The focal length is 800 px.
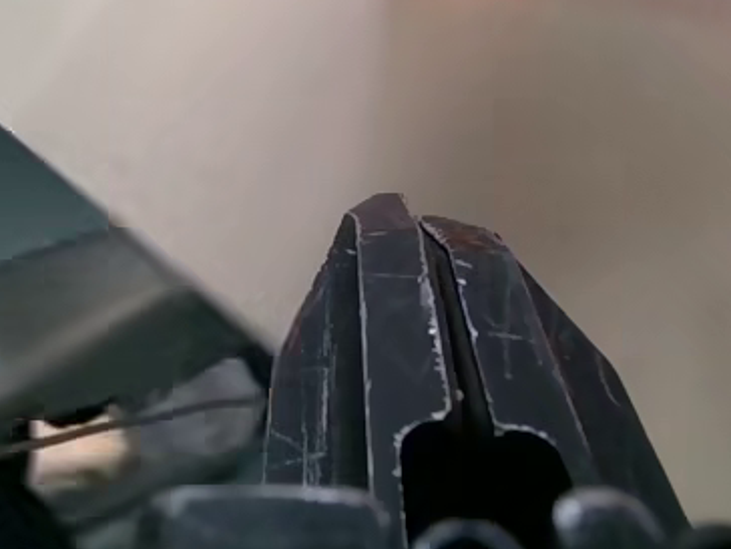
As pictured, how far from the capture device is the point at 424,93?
190 millimetres

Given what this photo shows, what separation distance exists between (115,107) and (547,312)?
197mm

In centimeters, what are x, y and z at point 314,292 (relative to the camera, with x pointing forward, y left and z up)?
(7.7, 0.5, -0.2)

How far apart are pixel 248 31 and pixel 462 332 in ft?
0.560

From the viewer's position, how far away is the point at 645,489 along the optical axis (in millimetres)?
60

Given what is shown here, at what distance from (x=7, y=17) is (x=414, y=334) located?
0.254 meters

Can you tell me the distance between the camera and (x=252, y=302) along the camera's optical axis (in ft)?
0.675

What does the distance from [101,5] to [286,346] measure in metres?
0.211

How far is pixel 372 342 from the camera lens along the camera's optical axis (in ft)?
0.218

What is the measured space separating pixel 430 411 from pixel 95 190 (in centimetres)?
20.3

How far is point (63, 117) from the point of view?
0.248m

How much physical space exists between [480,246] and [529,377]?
0.017m

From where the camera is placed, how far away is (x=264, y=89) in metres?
0.212

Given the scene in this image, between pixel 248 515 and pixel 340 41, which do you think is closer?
pixel 248 515

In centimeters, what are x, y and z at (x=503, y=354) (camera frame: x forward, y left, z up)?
(6.7, -1.1, -0.6)

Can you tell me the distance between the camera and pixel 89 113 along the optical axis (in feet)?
0.797

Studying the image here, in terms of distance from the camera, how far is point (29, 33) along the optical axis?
25.9 centimetres

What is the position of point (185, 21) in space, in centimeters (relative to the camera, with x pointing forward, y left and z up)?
(22.9, 5.3, 7.5)

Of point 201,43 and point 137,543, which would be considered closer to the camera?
point 137,543

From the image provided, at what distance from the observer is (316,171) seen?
0.659 ft

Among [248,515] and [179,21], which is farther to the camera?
[179,21]
